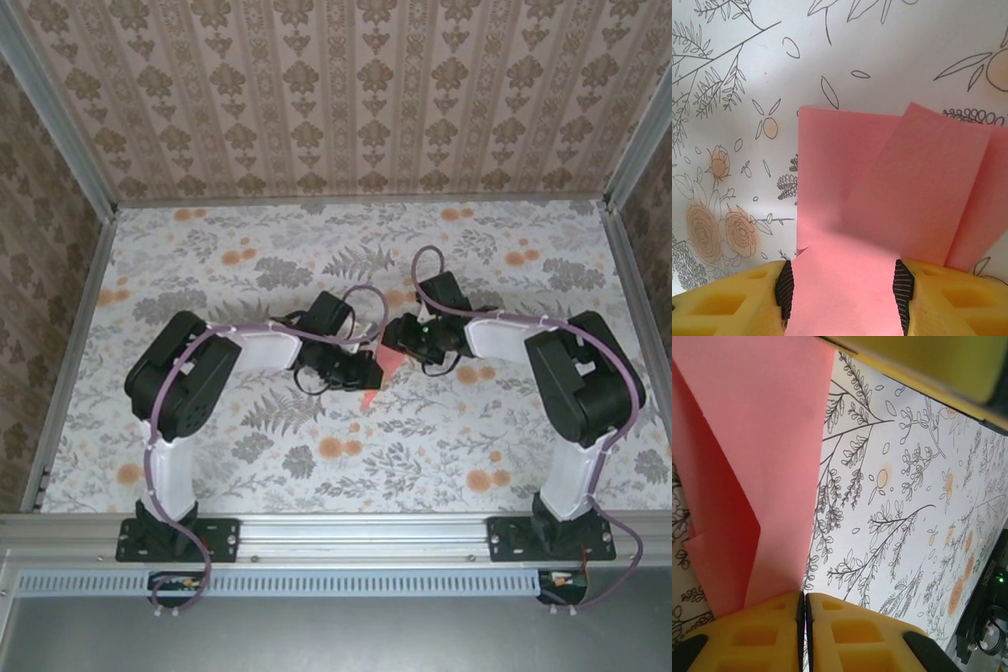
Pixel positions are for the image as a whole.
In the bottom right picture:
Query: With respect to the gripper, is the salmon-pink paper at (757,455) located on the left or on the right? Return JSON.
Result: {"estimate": "left"}
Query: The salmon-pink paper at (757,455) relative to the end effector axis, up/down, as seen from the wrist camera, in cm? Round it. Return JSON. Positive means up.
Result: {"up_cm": 5}
